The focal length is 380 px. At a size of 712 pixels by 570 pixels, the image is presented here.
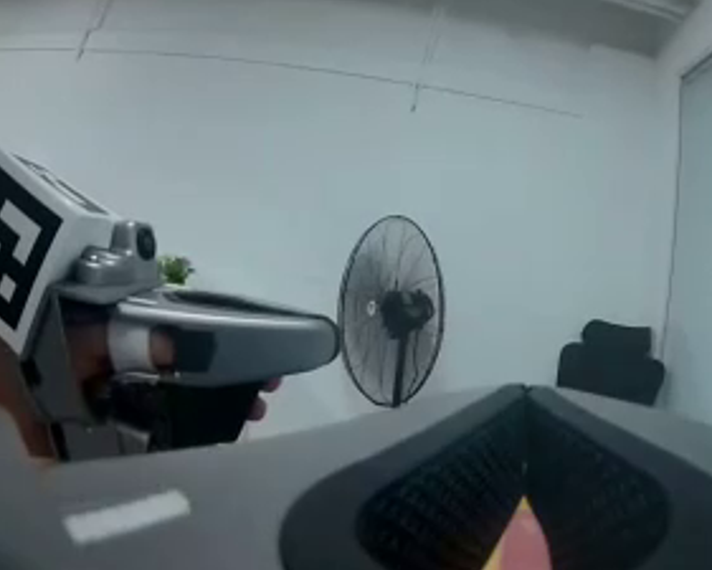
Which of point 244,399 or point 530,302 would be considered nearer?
point 244,399

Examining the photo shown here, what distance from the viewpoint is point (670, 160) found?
133.3cm

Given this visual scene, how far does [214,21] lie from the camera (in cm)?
217.9

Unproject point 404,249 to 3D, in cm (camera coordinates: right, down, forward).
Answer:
(22.4, -16.8, 187.7)

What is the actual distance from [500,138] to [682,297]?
1.200 meters

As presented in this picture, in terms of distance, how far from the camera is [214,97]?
219.0 centimetres

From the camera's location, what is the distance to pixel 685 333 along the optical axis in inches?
47.24

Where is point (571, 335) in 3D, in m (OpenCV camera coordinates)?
(1.041, 0.297, 1.735)

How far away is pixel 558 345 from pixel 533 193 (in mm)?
799

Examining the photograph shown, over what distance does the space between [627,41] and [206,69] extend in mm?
2534

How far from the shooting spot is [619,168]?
158.4 cm

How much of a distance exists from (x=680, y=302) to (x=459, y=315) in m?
1.053

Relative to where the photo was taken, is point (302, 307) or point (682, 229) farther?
point (302, 307)

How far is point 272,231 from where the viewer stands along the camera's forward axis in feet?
6.974

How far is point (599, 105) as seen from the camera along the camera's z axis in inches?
62.51

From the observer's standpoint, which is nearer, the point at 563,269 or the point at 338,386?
the point at 563,269

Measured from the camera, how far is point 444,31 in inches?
70.97

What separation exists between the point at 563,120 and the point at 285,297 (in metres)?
1.738

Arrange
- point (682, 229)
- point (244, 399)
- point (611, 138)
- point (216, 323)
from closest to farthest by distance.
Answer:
point (216, 323), point (244, 399), point (682, 229), point (611, 138)

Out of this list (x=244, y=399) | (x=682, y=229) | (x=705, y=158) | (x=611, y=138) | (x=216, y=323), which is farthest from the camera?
(x=611, y=138)

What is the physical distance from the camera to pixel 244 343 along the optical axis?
0.191m

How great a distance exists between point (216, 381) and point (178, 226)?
7.645 feet

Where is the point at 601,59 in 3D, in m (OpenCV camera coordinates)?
(1.277, -1.251, 1.563)
